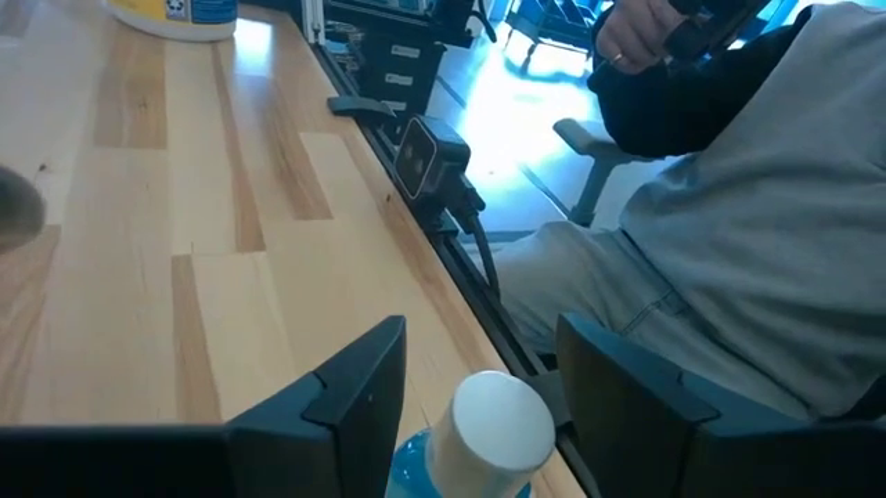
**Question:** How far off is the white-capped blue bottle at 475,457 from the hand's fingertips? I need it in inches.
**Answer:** My estimate: 1.4 in.

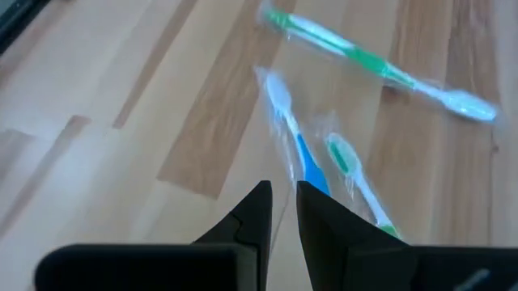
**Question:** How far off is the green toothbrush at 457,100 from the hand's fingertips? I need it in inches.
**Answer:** My estimate: 6.4 in.

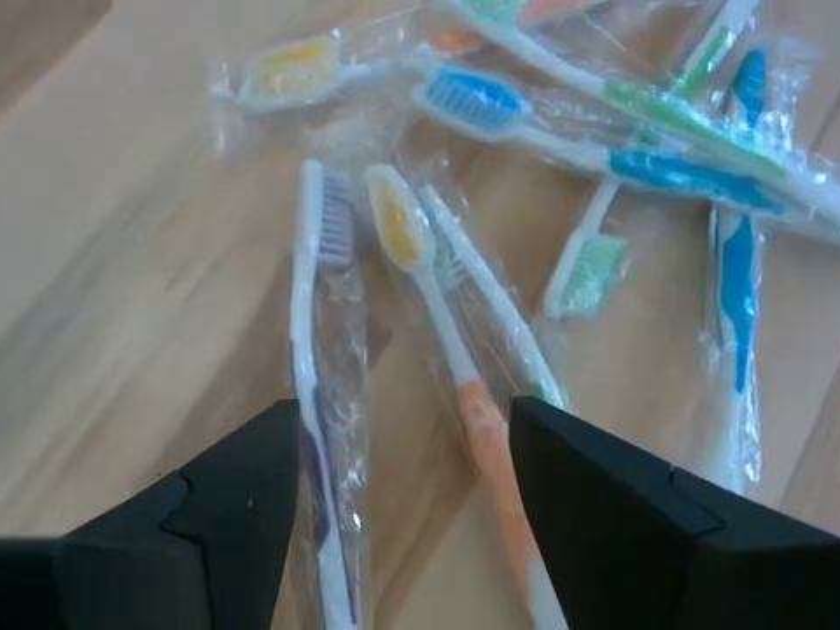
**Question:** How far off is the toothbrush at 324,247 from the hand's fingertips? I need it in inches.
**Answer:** My estimate: 2.8 in.

